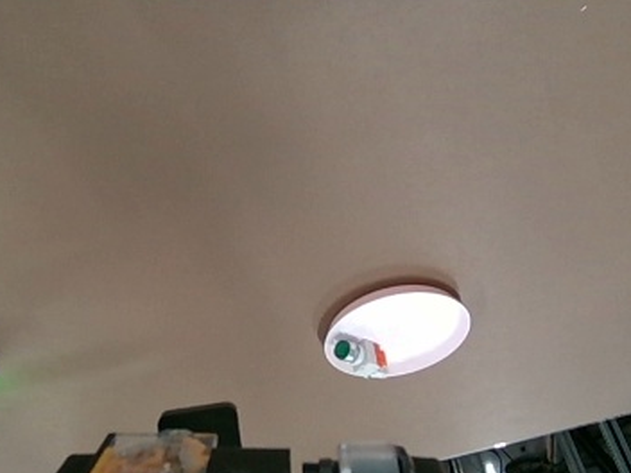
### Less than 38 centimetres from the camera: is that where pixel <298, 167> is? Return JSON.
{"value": false}

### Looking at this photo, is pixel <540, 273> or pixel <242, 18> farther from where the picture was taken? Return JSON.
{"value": "pixel <540, 273>"}

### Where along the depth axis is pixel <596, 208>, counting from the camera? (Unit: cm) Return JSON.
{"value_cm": 76.3}

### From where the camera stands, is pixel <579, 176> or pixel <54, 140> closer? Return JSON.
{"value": "pixel <54, 140>"}

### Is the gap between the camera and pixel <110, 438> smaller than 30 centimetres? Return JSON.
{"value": true}

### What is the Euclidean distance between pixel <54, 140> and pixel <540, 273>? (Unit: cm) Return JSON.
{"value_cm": 56.7}

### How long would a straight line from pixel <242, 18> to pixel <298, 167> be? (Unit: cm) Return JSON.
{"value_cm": 16.4}

